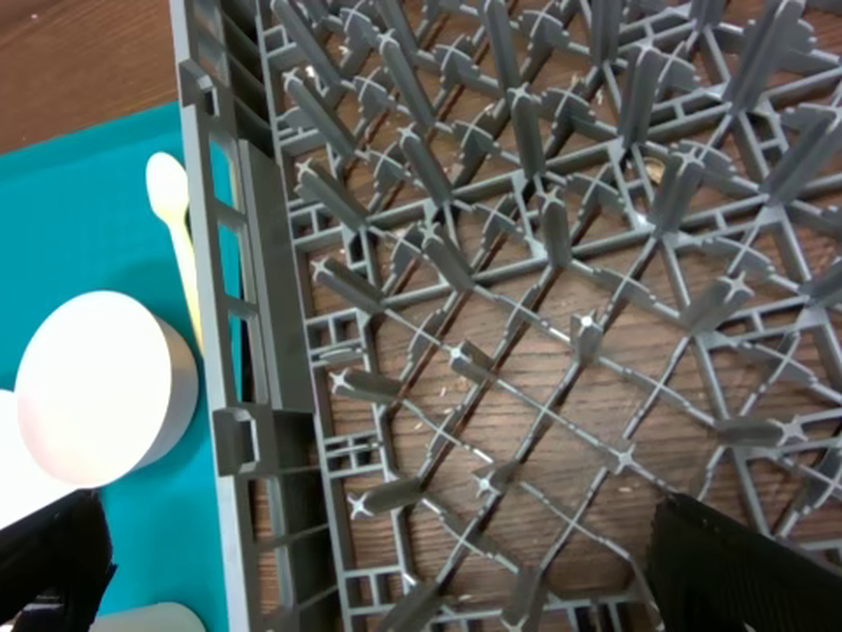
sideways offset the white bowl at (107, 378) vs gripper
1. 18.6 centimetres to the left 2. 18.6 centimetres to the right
1
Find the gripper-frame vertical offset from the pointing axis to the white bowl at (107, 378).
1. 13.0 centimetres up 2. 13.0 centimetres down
2
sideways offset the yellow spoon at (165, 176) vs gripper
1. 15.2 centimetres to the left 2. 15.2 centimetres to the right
1
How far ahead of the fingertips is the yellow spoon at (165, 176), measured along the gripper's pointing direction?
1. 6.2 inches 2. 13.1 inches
2
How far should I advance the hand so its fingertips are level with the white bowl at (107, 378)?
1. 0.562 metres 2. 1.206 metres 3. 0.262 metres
3
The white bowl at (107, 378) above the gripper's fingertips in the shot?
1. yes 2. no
1
